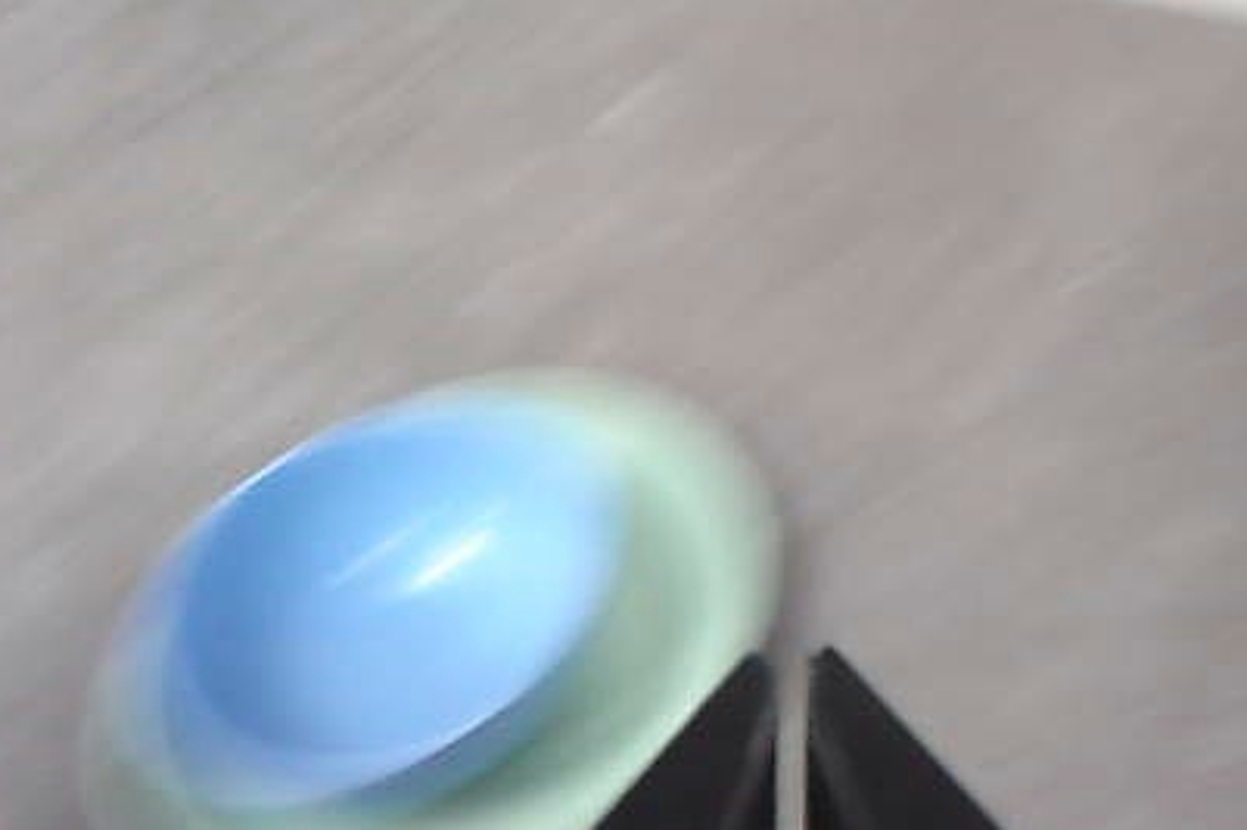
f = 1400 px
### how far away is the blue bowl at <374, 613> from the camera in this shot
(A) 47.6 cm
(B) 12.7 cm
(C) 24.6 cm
A

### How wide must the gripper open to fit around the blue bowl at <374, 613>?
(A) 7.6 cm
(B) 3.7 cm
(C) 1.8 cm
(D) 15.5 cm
D

